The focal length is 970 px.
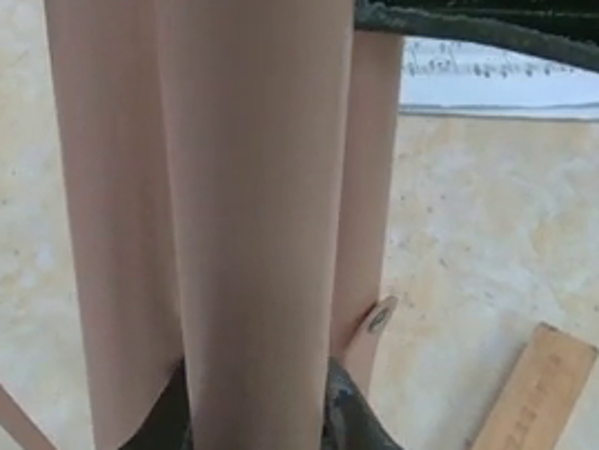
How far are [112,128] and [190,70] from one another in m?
0.040

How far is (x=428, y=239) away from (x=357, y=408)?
0.294 metres

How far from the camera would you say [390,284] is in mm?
393

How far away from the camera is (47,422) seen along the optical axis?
342 mm

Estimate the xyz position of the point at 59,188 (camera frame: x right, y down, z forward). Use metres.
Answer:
(-0.105, -0.016, 0.415)

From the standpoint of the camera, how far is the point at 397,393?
36.0cm

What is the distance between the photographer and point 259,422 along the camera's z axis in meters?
0.097

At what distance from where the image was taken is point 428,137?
0.449 m

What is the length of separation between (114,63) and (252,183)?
0.116ft

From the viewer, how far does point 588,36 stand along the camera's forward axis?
122mm

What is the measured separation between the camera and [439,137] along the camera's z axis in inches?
17.71

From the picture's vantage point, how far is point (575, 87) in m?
0.473

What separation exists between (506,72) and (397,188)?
9.8cm

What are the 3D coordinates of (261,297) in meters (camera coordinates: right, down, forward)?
(-0.004, 0.007, 0.088)

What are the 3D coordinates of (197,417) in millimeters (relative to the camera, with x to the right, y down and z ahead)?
(-11, 20, 100)

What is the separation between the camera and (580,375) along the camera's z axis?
0.353 meters
